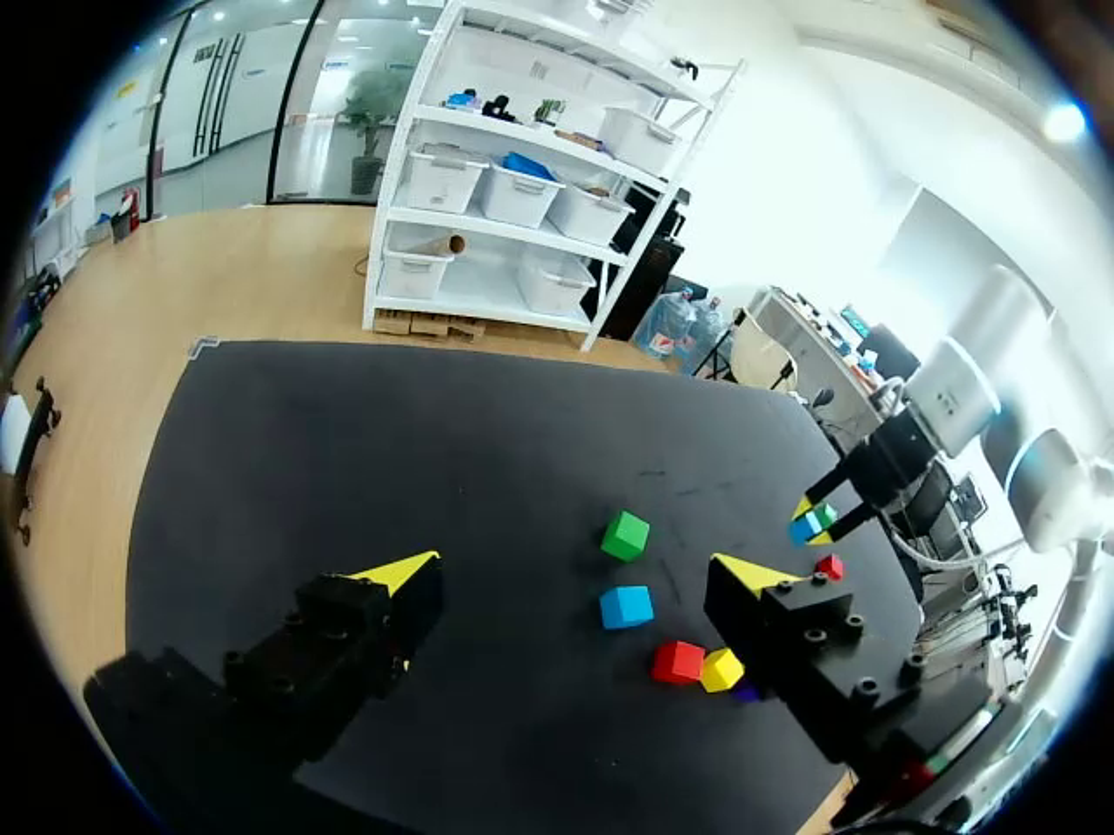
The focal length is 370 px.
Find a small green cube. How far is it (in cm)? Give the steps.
Pixel: (624, 540)
Endpoints: (616, 557), (636, 516)
Span in pixels = √((636 − 616)² + (557 − 516)²) = 46 px
True span ≈ 4.1 cm
Depth = focal length × true span ÷ span in pixels = 370 × 4.1 ÷ 46 = 33.0 cm
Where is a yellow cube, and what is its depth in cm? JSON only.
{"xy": [721, 674], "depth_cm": 23.8}
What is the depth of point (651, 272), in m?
1.84
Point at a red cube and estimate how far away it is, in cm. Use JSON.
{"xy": [679, 661], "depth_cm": 23.6}
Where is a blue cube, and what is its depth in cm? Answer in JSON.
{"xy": [624, 607], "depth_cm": 25.5}
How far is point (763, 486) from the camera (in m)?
0.50
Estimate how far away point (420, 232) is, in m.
1.26
